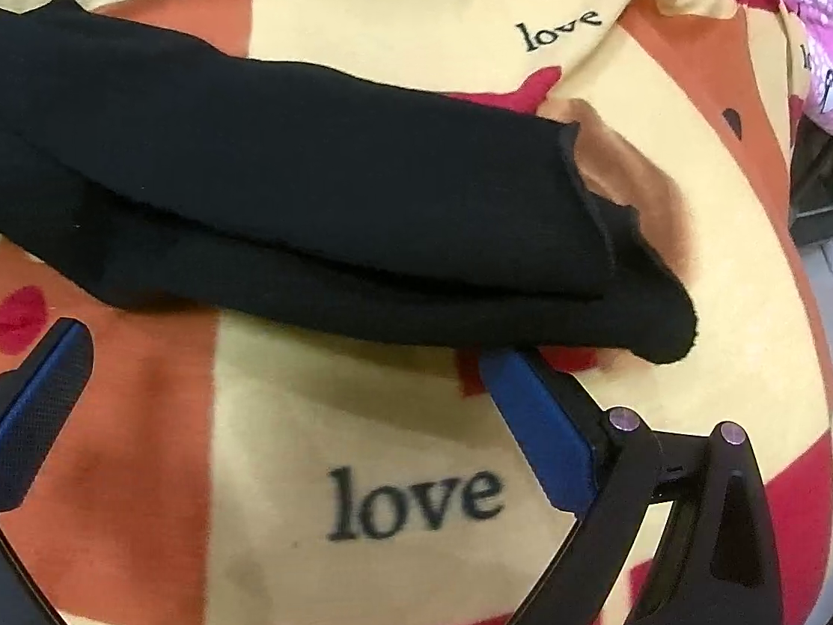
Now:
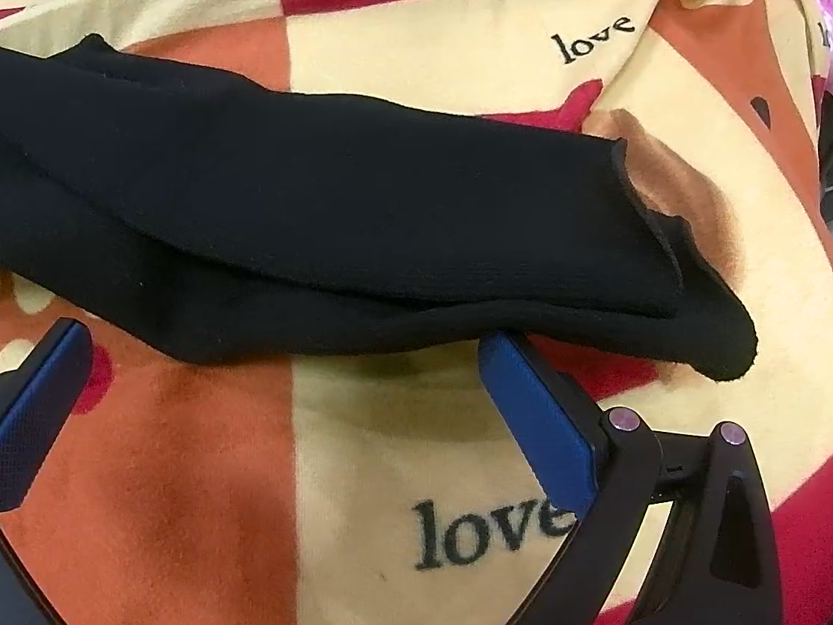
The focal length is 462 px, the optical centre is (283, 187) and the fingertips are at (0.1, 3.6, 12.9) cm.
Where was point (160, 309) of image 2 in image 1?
[99, 256]
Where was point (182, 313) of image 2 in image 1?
[119, 261]
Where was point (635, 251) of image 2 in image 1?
[573, 230]
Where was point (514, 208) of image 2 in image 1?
[451, 175]
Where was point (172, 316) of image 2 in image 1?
[109, 263]
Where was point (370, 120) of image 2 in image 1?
[320, 88]
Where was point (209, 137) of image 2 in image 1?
[159, 90]
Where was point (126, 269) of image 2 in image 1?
[71, 217]
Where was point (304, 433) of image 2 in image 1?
[224, 386]
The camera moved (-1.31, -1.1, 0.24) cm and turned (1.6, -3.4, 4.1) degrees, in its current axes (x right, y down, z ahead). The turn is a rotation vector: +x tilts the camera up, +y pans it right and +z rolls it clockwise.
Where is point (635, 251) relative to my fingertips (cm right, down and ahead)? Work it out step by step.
Match in image 1: (573, 230)
Lens distortion: too large to triangulate
Depth ≈ 11.3 cm
Right of the camera ≈ 11.1 cm
Down from the camera ≈ 2.0 cm
From the fingertips = (right, down, depth) − fingertips = (11.1, 2.0, 11.3) − (0.1, 3.6, 12.9) = (11.0, -1.6, -1.6) cm
Between the fingers? no
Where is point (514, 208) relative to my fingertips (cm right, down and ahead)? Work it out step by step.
Match in image 1: (451, 175)
Lens distortion: too large to triangulate
Depth ≈ 13.6 cm
Right of the camera ≈ 7.5 cm
Down from the camera ≈ 0.7 cm
From the fingertips = (right, down, depth) − fingertips = (7.5, 0.7, 13.6) − (0.1, 3.6, 12.9) = (7.4, -2.9, 0.7) cm
Between the fingers? no
